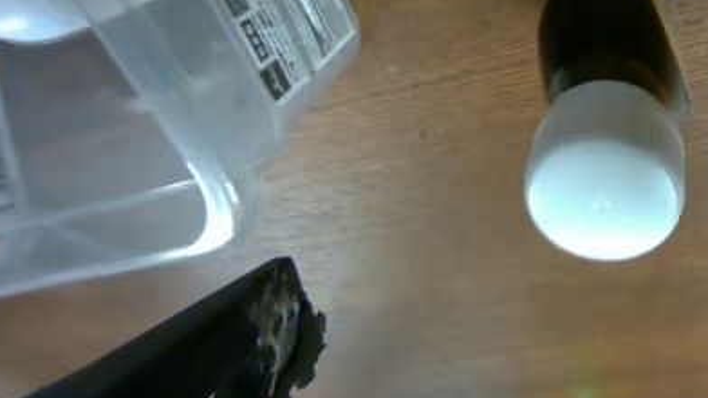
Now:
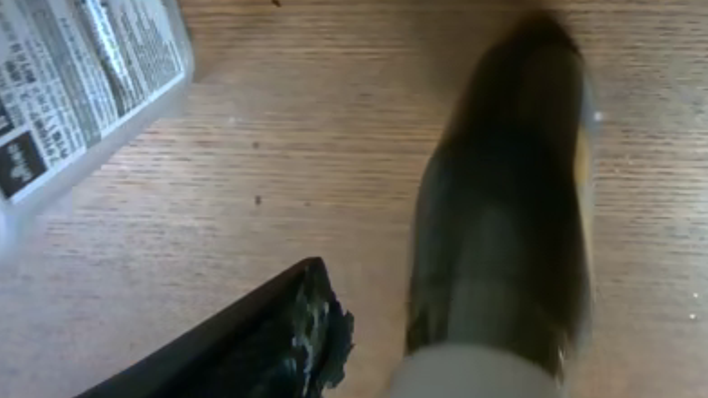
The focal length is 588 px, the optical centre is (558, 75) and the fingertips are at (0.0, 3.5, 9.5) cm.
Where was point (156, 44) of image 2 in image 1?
[333, 8]
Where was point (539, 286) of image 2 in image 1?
[631, 50]
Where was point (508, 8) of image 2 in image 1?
out of view
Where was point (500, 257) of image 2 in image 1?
[601, 36]
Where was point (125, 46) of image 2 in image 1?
[316, 8]
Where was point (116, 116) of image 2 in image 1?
[321, 56]
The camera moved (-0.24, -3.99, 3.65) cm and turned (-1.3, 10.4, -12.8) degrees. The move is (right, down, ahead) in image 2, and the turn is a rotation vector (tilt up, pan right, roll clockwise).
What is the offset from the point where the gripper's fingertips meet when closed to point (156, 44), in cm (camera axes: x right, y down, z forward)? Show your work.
In image 1: (333, 8)
Lens distortion: small
Corrected for the turn = (333, 8) rotated by (1.3, -10.4, 12.8) degrees = (225, -78)
Shift in y = -78 - 44 = -122 px
Pixels from centre = -78 - 75 = -153 px
Depth = (focal length · move down - pixels from centre · move ahead) / shift = (588 · (-3.99) - (-153) · 3.65) / (-122) = (-2346.12 - (-558.45)) / (-122) = -1787.67 / (-122) = 14.7 cm
Right of the camera ≈ -10.2 cm
Down from the camera ≈ -0.8 cm
From the fingertips = (right, down, depth) - fingertips = (-10.2, -0.8, 14.7) - (0.0, 3.5, 9.5) = (-10.2, -4.3, 5.2) cm
Between the fingers? no
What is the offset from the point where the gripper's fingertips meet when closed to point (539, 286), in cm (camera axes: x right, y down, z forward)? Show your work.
In image 1: (631, 50)
Lens distortion: small
Corrected for the turn = (631, 50) rotated by (1.3, -10.4, 12.8) degrees = (530, 42)
Shift in y = 42 - 286 = -244 px
Pixels from centre = 42 - 75 = -33 px
Depth = (focal length · move down - pixels from centre · move ahead) / shift = (588 · (-3.99) - (-33) · 3.65) / (-244) = (-2346.12 - (-120.45)) / (-244) = -2225.67 / (-244) = 9.1 cm
Right of the camera = (x - centre x) · depth / focal length = (539 - 558) · 9.1 / 588 = -0.3 cm
Down from the camera = (y - centre y) · depth / focal length = (286 - 75) · 9.1 / 588 = 3.3 cm
From the fingertips = (right, down, depth) - fingertips = (-0.3, 3.3, 9.1) - (0.0, 3.5, 9.5) = (-0.3, -0.2, -0.4) cm
Between the fingers? yes
